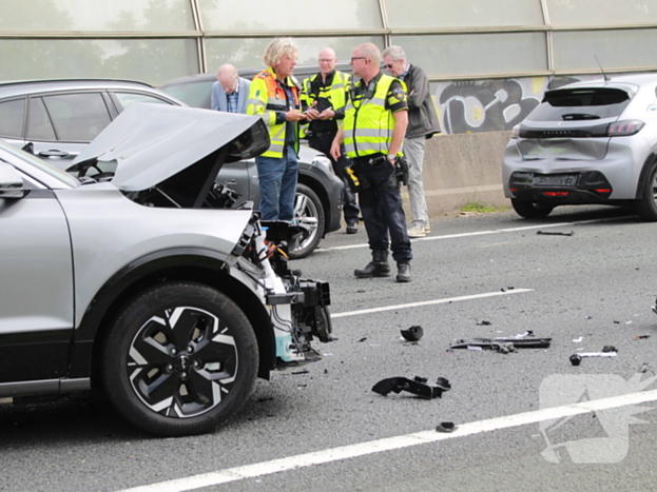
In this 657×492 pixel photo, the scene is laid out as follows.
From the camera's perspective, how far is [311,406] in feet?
17.5

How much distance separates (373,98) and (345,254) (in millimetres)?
2469

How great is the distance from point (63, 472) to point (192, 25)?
525 inches

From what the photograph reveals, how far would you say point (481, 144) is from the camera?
593 inches

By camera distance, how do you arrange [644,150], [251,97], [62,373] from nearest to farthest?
[62,373]
[251,97]
[644,150]

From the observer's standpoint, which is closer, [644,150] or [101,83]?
[101,83]

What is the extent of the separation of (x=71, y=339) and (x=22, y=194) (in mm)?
703

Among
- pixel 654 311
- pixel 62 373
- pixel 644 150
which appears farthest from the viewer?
pixel 644 150

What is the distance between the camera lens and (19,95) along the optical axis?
8776 mm

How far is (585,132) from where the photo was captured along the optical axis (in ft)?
39.7

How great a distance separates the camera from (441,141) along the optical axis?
14.7 m

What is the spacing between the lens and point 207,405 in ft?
15.7

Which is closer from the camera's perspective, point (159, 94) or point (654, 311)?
point (654, 311)

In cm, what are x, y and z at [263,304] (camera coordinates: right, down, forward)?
(-32, 29, 496)

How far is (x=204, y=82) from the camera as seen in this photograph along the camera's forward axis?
11.6m

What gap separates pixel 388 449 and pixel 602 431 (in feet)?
3.35

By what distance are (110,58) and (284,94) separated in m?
7.65

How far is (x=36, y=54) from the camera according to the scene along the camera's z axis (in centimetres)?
1554

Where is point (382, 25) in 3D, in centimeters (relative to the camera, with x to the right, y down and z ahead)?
(100, -408, 1857)

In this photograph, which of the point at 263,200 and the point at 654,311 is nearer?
the point at 654,311

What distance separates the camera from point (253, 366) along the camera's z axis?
4.84 m

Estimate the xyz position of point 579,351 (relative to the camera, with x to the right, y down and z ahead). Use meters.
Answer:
(1.58, 0.66, 6.31)

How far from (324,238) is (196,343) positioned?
7.59 metres
